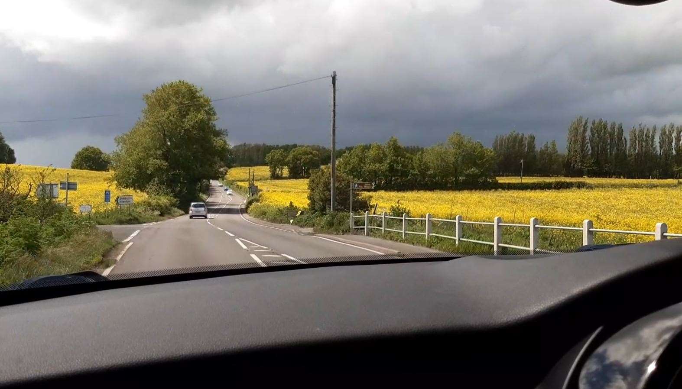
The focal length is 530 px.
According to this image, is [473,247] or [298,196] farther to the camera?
[298,196]

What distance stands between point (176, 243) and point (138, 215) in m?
22.3

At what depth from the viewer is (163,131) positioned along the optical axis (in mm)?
56312

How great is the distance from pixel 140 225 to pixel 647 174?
26845 mm

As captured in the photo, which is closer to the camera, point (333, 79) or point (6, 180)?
point (6, 180)

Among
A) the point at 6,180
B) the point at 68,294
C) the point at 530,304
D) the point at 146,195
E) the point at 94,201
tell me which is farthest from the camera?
the point at 146,195

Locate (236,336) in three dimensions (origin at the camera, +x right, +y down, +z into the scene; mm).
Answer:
(-300, 407, 1509)

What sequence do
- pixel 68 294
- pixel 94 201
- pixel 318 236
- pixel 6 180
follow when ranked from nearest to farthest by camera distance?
1. pixel 68 294
2. pixel 6 180
3. pixel 318 236
4. pixel 94 201

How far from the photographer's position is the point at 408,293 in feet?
6.26

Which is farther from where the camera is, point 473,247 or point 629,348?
point 473,247

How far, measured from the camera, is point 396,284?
208 centimetres

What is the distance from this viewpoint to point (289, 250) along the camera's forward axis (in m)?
14.0

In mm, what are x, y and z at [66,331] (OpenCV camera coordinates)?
(-839, 419, 1614)

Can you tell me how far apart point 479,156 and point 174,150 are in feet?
106

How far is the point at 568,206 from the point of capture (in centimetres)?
2838

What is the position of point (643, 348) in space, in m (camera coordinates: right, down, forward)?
(0.76, 0.39, 1.33)

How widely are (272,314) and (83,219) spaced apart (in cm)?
1665

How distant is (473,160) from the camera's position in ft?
140

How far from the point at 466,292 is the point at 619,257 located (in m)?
0.50

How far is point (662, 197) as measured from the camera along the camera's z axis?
27562mm

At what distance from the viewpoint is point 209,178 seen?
207 feet

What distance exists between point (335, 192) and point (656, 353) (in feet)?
89.2

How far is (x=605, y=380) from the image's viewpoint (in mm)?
1309
